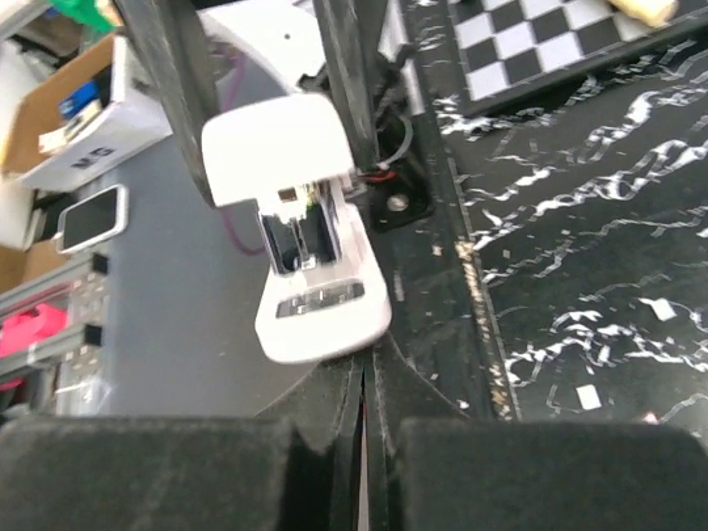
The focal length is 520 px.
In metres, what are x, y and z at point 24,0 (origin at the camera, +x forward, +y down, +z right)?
(1.091, -0.558, -0.695)

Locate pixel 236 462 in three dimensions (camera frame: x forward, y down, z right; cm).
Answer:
(3.2, 1.2, -0.7)

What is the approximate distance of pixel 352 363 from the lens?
0.108 metres

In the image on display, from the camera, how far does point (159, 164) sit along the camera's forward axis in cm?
77.7

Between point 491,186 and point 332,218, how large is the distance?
41.5 cm

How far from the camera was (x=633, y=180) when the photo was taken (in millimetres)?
431

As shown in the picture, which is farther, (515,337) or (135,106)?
(135,106)

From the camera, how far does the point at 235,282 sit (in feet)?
2.034

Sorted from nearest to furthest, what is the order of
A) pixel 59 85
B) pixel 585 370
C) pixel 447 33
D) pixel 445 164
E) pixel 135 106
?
pixel 585 370
pixel 445 164
pixel 447 33
pixel 135 106
pixel 59 85

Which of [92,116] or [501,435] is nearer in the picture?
[501,435]

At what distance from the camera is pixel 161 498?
0.031m

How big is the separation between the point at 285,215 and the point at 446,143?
0.459 meters

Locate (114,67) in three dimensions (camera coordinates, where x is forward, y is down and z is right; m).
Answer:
(0.757, -0.290, -0.350)

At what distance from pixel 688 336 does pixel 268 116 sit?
394mm

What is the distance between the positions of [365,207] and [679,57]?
32.7 centimetres

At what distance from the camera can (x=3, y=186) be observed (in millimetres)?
2264

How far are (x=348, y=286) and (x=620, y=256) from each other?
0.380 meters

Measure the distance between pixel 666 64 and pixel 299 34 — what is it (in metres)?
0.329

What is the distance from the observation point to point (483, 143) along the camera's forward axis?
20.30 inches

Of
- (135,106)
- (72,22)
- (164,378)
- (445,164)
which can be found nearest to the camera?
(445,164)

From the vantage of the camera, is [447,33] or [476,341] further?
[447,33]

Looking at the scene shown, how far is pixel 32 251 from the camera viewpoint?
2146 mm

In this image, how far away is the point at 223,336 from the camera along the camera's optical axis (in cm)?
60.2
